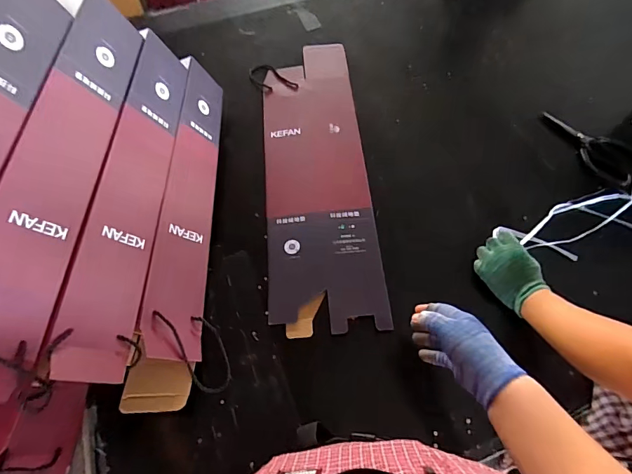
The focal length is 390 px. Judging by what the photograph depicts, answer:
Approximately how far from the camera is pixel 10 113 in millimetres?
439

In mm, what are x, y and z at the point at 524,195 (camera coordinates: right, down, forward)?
(382, -75, 713)

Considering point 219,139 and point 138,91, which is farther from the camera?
point 219,139

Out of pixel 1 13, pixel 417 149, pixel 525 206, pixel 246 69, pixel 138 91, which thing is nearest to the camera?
pixel 1 13

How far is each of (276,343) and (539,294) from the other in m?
0.40

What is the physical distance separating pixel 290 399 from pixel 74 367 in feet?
0.94

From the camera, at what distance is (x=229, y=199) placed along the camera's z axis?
2.357 ft

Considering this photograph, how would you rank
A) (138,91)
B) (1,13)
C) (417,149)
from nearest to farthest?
1. (1,13)
2. (138,91)
3. (417,149)

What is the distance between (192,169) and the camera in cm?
66.4

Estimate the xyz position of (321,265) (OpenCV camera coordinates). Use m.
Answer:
(0.010, 0.048, 0.658)

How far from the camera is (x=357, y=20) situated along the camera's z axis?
0.95 meters

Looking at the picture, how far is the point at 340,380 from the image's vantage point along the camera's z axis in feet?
1.92

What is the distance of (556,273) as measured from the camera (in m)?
0.66

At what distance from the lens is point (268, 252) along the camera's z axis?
677 mm

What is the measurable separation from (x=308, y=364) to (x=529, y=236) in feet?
1.41

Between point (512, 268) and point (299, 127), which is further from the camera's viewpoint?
point (299, 127)

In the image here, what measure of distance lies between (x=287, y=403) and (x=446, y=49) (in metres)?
0.82

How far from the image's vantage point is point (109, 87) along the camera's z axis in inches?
21.59

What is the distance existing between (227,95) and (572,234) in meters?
0.71

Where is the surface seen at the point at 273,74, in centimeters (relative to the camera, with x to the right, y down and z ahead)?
(-9.3, -35.4, 85.1)

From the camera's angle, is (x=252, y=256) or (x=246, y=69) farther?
(x=246, y=69)

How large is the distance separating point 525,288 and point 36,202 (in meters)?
0.68

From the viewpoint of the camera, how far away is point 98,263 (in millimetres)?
519
